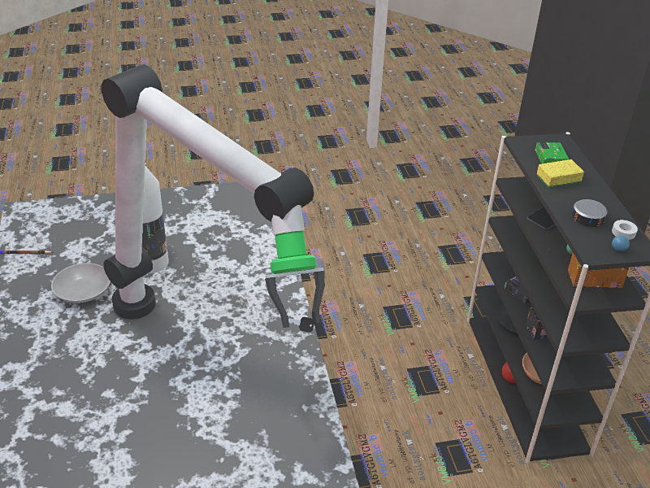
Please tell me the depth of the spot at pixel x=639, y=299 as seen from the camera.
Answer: 2.06 metres.
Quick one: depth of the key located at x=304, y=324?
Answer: 1.42 metres.
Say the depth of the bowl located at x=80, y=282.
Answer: 1.92 metres.
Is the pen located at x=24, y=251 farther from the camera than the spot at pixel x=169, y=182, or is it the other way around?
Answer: The spot at pixel x=169, y=182.
